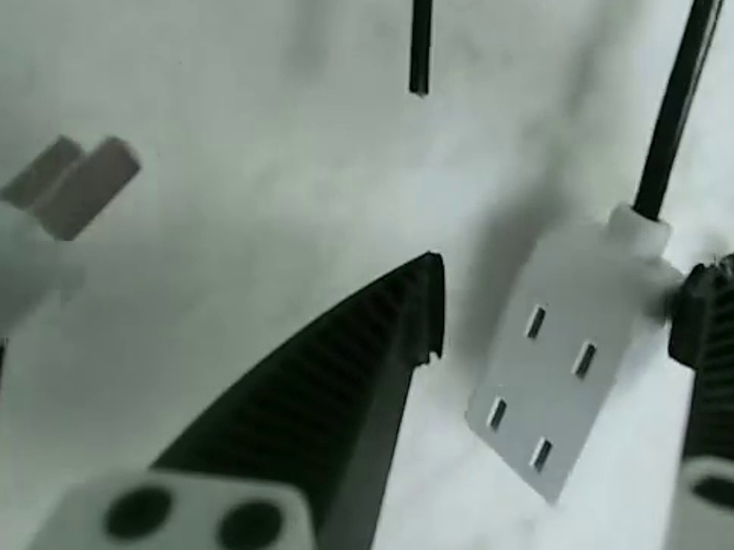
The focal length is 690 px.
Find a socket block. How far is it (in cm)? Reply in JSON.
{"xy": [552, 368], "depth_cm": 14.9}
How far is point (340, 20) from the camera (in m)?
0.156
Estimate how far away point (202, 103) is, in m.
0.160
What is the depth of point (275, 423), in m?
0.086
